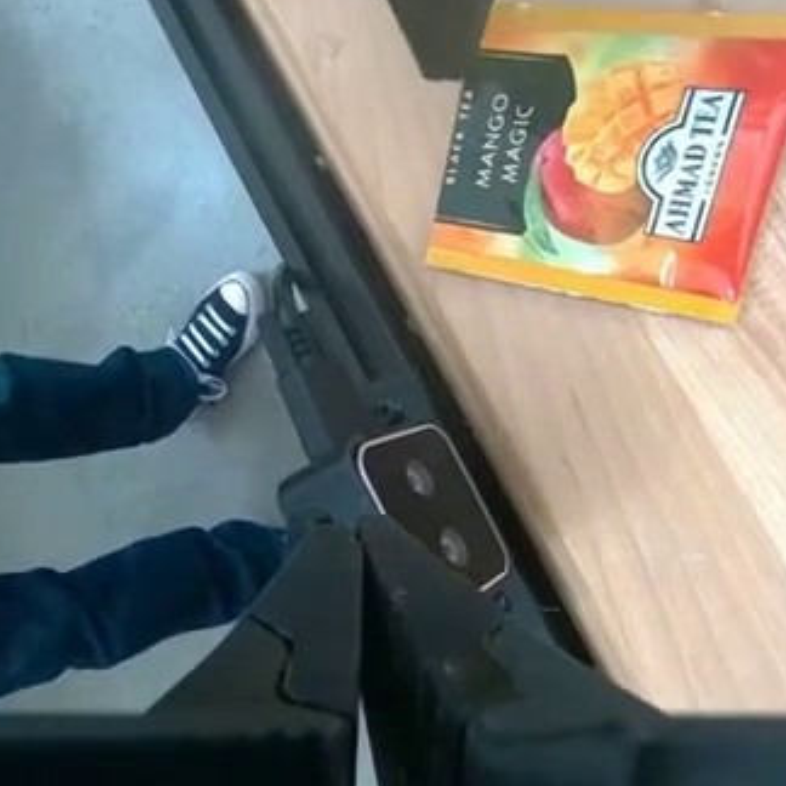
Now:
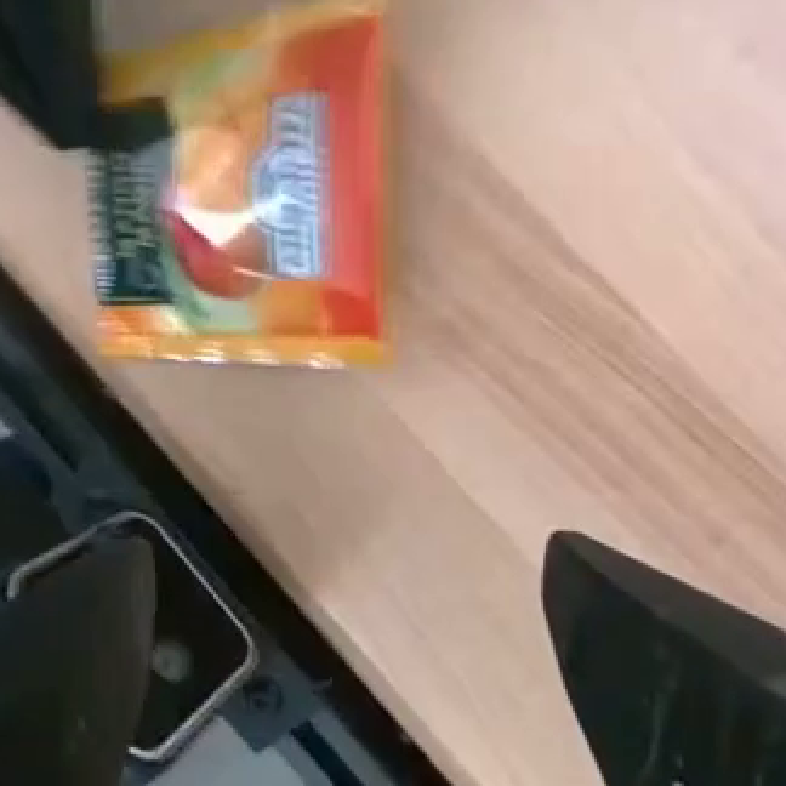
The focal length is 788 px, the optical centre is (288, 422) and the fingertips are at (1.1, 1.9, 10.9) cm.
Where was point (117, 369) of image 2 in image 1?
[432, 289]
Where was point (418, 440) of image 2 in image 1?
[705, 417]
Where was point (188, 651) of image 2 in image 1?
[464, 546]
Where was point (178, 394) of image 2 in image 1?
[484, 325]
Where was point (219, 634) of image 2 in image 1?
[484, 542]
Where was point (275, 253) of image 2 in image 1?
[658, 217]
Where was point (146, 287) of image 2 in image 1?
[494, 215]
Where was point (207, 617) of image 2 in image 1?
[476, 525]
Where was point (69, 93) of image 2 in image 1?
[456, 29]
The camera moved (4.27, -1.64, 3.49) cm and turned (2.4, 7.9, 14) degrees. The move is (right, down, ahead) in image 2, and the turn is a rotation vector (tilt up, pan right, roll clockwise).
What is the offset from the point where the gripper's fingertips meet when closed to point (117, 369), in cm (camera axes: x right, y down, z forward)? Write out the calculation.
Same point in image 1: (432, 289)
Lens distortion: small
With the camera's turn undone = (432, 289) rotated by (-2.4, -7.9, -14) degrees = (291, 307)
Shift in x = 291 − 117 = 174 px
Pixels from centre = 291 − 288 = 3 px
Depth = (focal length × move right − pixels from centre × move ahead) ÷ shift = (788 × 4.27 − 3 × 3.49) ÷ 174 = (3364.76 − 10.47) ÷ 174 = 3354.29 ÷ 174 = 19.3 cm
Right of the camera = (x − centre x) × depth ÷ focal length = (117 − 288) × 19.3 ÷ 788 = -4.2 cm
Down from the camera = (y − centre y) × depth ÷ focal length = (369 − 422) × 19.3 ÷ 788 = -1.3 cm
Offset = (right, down, depth) − fingertips = (-4.2, -1.3, 19.3) − (1.1, 1.9, 10.9) = (-5.3, -3.2, 8.4) cm
Is that point where the fingertips would close? no
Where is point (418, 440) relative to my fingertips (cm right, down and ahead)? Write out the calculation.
Same point in image 1: (705, 417)
Lens distortion: small
With the camera's turn undone = (705, 417) rotated by (-2.4, -7.9, -14) degrees = (566, 367)
Shift in x = 566 − 418 = 148 px
Pixels from centre = 566 − 288 = 278 px
Depth = (focal length × move right − pixels from centre × move ahead) ÷ shift = (788 × 4.27 − 278 × 3.49) ÷ 148 = (3364.76 − 970.22) ÷ 148 = 2394.54 ÷ 148 = 16.2 cm
Right of the camera = (x − centre x) × depth ÷ focal length = (418 − 288) × 16.2 ÷ 788 = 2.7 cm
Down from the camera = (y − centre y) × depth ÷ focal length = (440 − 422) × 16.2 ÷ 788 = 0.4 cm
Offset = (right, down, depth) − fingertips = (2.7, 0.4, 16.2) − (1.1, 1.9, 10.9) = (1.6, -1.5, 5.3) cm
Is that point where the fingertips would close? no
